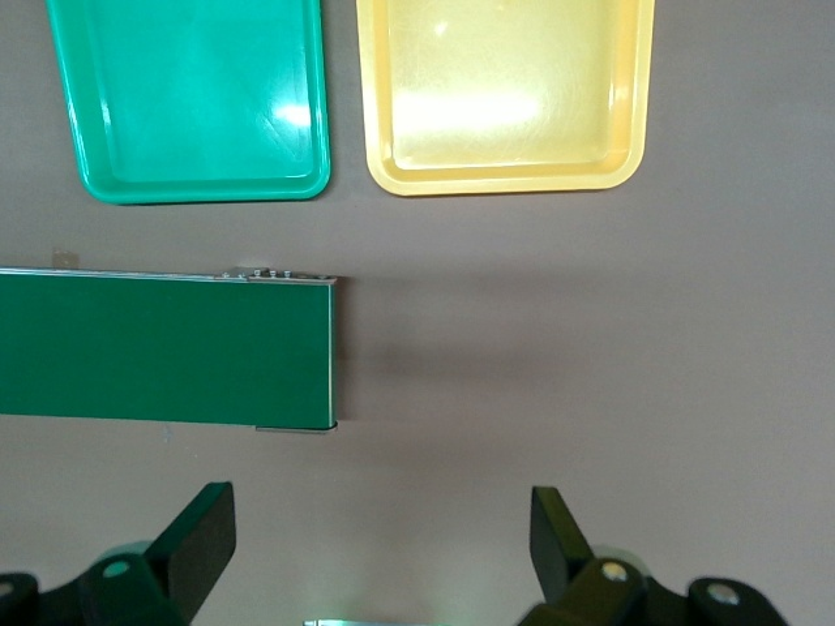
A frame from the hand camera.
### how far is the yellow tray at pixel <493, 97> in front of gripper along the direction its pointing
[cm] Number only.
35.8

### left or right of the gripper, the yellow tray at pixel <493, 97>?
right

